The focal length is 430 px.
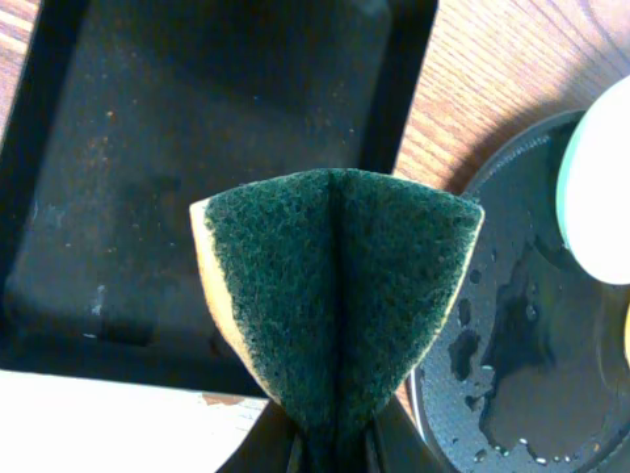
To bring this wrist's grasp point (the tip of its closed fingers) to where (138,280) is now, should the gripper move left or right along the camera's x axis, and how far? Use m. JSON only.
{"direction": "left", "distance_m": 0.103}

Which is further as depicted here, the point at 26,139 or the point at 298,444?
the point at 26,139

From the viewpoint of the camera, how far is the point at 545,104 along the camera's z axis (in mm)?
346

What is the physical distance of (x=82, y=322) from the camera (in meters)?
0.24

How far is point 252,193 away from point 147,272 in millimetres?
188

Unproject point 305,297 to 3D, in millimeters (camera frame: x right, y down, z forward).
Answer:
(-2, 11, 75)

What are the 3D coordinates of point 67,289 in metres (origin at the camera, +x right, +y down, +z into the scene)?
(-0.133, 0.029, 0.233)

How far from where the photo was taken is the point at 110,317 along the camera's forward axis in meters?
0.24

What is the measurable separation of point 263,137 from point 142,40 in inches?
3.25

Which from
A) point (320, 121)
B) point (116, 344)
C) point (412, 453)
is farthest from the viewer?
point (320, 121)

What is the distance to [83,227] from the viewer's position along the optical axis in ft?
0.76

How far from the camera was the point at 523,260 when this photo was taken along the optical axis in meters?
0.35

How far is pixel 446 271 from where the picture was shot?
0.07 meters

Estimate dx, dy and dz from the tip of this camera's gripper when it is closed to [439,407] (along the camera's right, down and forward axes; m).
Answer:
(0.094, 0.100, 0.233)

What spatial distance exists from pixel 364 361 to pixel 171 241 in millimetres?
201

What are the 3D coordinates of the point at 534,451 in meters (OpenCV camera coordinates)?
(0.199, 0.194, 0.374)

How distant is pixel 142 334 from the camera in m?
0.25

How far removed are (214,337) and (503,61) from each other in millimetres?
295

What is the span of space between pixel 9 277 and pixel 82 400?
0.08 meters

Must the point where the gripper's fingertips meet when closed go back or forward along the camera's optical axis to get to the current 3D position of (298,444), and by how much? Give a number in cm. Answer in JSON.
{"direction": "back", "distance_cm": 2.8}

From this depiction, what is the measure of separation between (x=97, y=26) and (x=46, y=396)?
19.9 cm

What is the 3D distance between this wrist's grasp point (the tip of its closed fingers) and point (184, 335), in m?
0.18

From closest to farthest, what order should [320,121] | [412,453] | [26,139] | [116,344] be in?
[412,453]
[26,139]
[116,344]
[320,121]

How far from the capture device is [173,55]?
9.48 inches

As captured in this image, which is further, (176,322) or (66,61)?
(176,322)

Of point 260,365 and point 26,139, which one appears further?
point 26,139

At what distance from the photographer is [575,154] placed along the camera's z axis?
0.32 m
